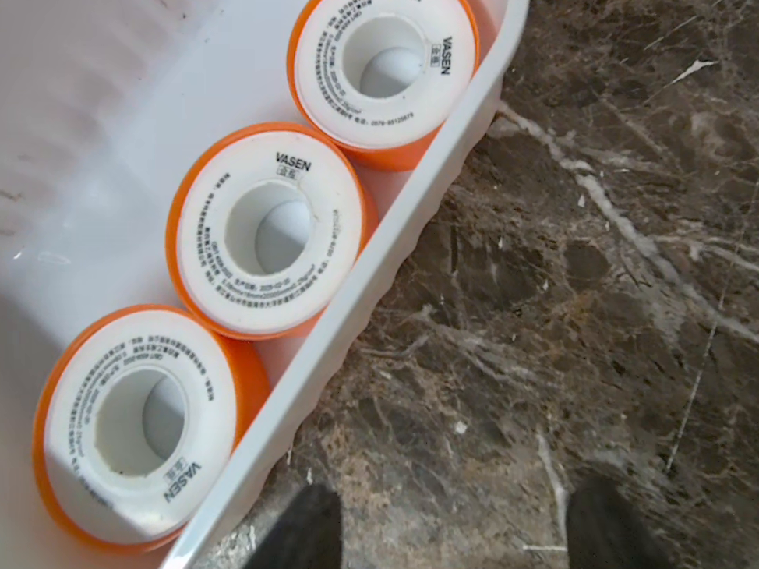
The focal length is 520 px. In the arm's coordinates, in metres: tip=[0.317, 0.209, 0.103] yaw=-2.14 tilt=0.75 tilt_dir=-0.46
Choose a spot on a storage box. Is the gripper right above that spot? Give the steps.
Storage box: pixel (48, 69)
Going straight down, the gripper lands at: (483, 442)
Offset right in the picture ≈ -0.162 m
Offset up in the picture ≈ 0.123 m
Picture right, in the arm's axes = (cos(yaw), sin(yaw)) = (cos(-2.14), sin(-2.14)) = (-0.539, -0.842)
Picture up, in the arm's axes = (-sin(yaw), cos(yaw)) = (0.842, -0.539)
Move = offset right × picture right + offset up × picture up = -0.162 × (-0.539, -0.842) + 0.123 × (0.842, -0.539) = (0.191, 0.070) m
Target = tip + move = (0.317, 0.209) + (0.191, 0.070) = (0.508, 0.279) m
Length of the move = √(0.191² + 0.070²) = 0.203 m
Lined up (within 0.02 m)? 0.203 ≥ 0.02, so no
